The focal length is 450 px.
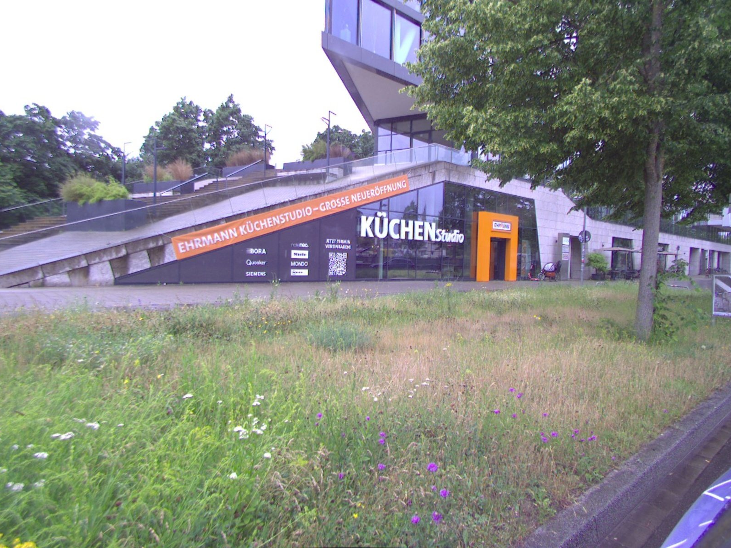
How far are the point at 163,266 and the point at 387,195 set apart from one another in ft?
35.7

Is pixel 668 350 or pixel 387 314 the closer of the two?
pixel 668 350

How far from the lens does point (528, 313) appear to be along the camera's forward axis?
403 inches

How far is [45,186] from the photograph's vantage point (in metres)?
35.1

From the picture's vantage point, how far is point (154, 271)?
1561 cm

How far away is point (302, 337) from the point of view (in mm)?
6273

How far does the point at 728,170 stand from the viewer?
48.9ft

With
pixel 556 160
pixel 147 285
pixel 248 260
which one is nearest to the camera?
pixel 556 160

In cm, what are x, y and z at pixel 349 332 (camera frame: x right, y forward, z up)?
(-23, 646, -80)

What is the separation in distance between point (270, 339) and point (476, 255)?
2230cm

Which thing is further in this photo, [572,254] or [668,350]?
[572,254]

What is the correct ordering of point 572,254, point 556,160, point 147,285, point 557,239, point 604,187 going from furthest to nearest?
point 572,254 → point 557,239 → point 147,285 → point 556,160 → point 604,187

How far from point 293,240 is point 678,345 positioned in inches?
572

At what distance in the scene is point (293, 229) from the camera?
62.3 ft

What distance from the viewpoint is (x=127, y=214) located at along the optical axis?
17.4m

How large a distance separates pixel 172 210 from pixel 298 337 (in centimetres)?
1516

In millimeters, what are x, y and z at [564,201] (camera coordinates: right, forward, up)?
(14965, 34505, 5296)

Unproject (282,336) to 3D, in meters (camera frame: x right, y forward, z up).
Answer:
(-1.23, 6.63, -0.88)

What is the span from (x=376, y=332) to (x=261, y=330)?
1772mm

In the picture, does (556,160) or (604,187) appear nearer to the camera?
(604,187)

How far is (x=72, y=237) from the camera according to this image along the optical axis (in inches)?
567

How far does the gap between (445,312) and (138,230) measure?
12.5 meters

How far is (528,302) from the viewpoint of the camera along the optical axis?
39.0 feet
